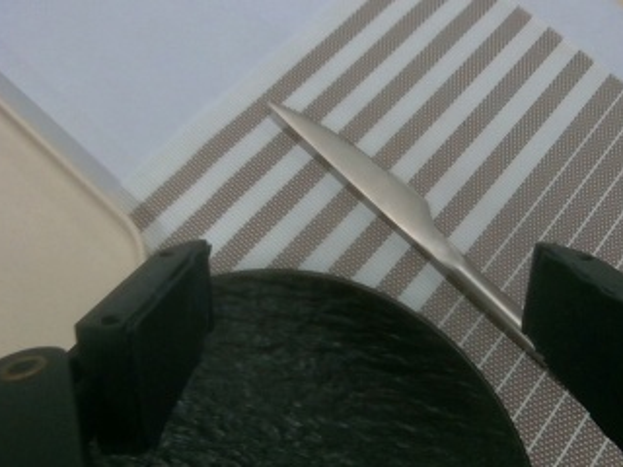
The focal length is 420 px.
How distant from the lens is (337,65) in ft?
0.794

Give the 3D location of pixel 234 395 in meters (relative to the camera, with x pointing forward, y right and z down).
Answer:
(0.180, -0.032, 0.069)

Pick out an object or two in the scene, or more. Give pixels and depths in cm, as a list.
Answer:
- knife (384, 199): 21.9 cm
- placemat (538, 146): 23.0 cm

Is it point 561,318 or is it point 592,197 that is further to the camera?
point 592,197

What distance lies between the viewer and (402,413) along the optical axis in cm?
17.8

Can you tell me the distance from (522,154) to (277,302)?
0.157 metres

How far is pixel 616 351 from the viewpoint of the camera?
0.223 feet

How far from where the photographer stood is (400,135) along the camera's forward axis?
231 millimetres

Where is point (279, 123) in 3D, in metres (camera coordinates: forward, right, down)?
(0.231, -0.017, -0.060)

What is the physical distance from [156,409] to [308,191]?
0.161 meters

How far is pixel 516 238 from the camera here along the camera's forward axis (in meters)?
0.216

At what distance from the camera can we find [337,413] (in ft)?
0.585

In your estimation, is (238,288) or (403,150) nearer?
(238,288)

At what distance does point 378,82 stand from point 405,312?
0.438 feet

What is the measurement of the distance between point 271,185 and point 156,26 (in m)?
0.120

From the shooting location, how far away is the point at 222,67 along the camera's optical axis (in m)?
0.240

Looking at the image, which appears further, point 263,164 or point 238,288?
point 263,164

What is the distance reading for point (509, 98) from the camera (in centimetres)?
23.8
